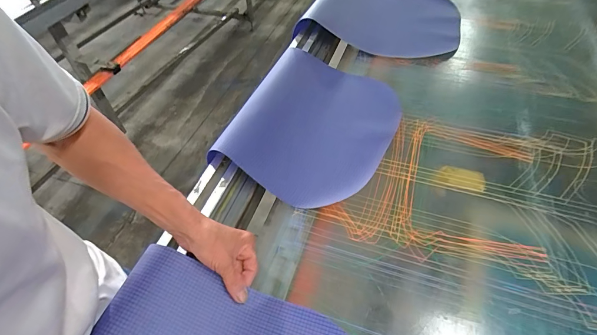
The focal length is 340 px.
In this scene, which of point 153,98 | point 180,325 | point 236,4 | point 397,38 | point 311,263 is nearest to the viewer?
point 180,325

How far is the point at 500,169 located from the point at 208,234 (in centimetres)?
48.3

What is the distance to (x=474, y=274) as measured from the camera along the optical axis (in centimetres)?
45.7

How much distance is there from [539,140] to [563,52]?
31.4 centimetres

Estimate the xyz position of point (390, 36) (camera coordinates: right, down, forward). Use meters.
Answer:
(0.267, -0.384, 0.980)

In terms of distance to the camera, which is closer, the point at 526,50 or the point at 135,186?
the point at 135,186

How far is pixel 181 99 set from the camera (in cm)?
184.4

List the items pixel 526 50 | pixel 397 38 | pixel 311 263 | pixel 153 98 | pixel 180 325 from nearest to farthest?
pixel 180 325 < pixel 311 263 < pixel 526 50 < pixel 397 38 < pixel 153 98

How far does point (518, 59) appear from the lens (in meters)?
0.76

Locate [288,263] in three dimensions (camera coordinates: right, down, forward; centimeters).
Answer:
(-1.4, 13.6, 47.7)

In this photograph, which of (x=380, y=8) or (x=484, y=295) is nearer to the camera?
(x=484, y=295)

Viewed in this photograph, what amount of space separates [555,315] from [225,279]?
41.4cm

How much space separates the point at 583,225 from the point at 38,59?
0.69 m

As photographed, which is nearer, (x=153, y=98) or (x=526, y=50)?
(x=526, y=50)

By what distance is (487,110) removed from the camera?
667 millimetres

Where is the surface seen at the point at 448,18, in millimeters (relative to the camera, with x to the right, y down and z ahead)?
(395, -394, 885)

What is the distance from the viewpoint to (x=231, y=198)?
1.786 ft

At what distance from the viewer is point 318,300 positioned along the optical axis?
0.44 metres

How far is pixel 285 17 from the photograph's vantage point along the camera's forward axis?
2.32m

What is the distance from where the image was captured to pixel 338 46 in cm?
82.2

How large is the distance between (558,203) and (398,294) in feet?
0.99

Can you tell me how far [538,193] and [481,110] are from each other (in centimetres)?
20.7

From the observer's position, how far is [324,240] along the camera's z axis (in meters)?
0.50
